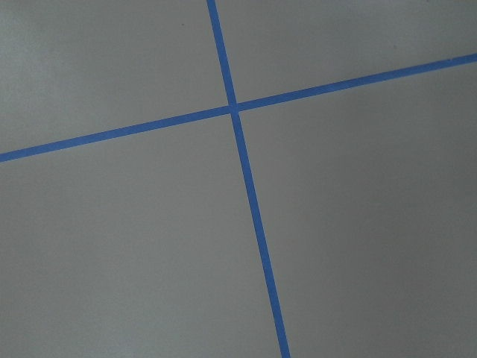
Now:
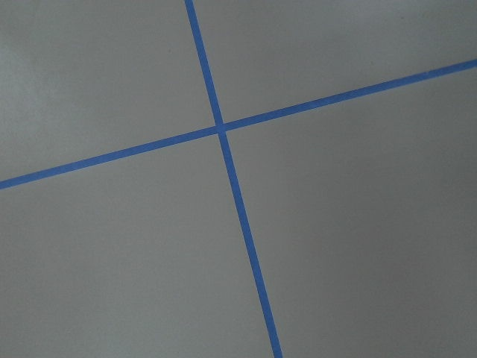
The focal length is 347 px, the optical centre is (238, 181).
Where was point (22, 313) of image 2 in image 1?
[20, 291]
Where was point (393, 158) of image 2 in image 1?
[412, 147]
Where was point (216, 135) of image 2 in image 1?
[228, 115]
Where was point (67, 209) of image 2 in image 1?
[70, 186]
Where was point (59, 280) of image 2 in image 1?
[60, 258]
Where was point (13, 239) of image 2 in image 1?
[13, 215]
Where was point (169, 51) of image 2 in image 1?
[183, 24]
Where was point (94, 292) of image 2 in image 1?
[95, 273]
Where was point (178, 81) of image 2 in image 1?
[191, 57]
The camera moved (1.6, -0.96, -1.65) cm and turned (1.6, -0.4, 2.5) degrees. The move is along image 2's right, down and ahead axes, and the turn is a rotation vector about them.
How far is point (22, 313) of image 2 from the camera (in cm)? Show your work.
Match in image 1: (20, 291)
Lens distortion: small
Without the rotation = (20, 291) rotated by (-1.6, 0.4, -2.5) degrees = (27, 311)
Disparity in x = 27 - 22 = 5 px, too small to triangulate
Depth by eye ~ 42.7 cm
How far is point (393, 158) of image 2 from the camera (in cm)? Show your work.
Match in image 1: (412, 147)
Lens distortion: small
Without the rotation = (412, 147) rotated by (-1.6, 0.4, -2.5) degrees = (413, 149)
Disparity in x = 413 - 393 = 20 px
Pixels from centre = 413 - 238 = 175 px
Depth = (focal length * move right - pixels from centre * move ahead) / disparity = (347 * 1.6 - 175 * (-1.65)) / 20 = (555.2 - (-288.75)) / 20 = 843.95 / 20 = 42.2 cm
